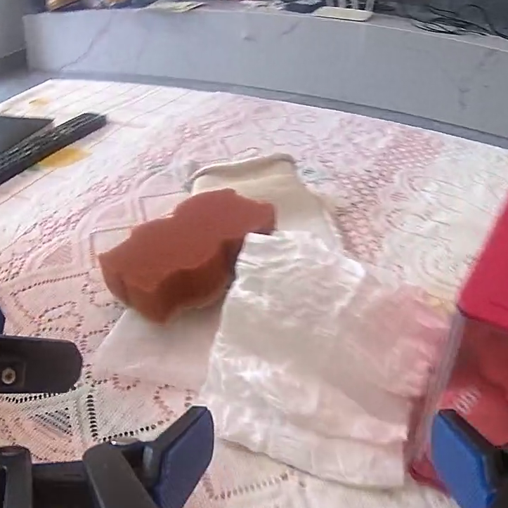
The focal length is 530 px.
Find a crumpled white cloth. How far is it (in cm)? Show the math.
Position in the image: (312, 354)
Edges: (293, 467), (351, 257)
Size in pixels = sqrt((351 - 293)**2 + (467 - 257)**2) = 218 px
Actual size ~ 11.1 cm
Distance from the camera = focal length * actual size / size in pixels = 530 * 11.1 / 218 = 27.0 cm
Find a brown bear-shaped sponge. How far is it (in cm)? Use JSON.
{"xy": [185, 259], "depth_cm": 31.3}
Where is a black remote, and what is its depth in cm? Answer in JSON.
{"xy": [27, 157], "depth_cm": 49.6}
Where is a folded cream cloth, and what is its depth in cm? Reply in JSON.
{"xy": [256, 182], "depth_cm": 42.9}
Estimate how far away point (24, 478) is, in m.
0.072
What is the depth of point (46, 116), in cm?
60.6
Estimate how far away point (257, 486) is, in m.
0.249
